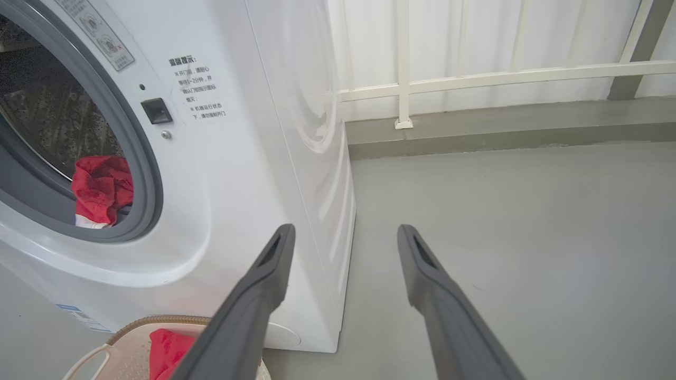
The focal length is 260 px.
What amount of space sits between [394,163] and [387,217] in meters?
0.298

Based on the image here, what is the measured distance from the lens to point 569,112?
3.079 ft

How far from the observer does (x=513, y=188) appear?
0.762 meters

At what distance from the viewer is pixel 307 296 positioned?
1.150 ft

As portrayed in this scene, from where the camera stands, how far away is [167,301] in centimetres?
41.5

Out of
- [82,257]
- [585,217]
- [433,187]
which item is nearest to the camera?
[82,257]

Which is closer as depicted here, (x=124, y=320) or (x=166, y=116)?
(x=166, y=116)

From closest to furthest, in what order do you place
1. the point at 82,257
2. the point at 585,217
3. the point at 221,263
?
the point at 221,263 → the point at 82,257 → the point at 585,217

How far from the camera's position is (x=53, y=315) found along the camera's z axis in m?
0.670

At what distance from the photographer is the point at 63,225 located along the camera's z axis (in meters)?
0.369

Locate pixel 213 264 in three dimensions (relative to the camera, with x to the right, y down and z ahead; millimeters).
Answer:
(-162, 98, 334)

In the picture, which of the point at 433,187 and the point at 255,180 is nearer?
the point at 255,180

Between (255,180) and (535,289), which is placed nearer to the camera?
(255,180)

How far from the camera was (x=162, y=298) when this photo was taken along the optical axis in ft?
1.355

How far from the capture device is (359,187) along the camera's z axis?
0.890m

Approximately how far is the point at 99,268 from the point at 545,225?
0.942m

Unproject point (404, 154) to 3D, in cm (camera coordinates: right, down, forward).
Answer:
(26.0, -13.7, 101.0)

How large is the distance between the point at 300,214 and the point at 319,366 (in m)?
0.331

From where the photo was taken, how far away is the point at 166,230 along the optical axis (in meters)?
0.337

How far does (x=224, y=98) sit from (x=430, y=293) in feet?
0.648

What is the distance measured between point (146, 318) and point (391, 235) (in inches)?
21.80

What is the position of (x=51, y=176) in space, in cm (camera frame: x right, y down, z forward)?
(-47.1, -2.3, 39.9)

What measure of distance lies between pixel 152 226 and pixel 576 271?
0.776m
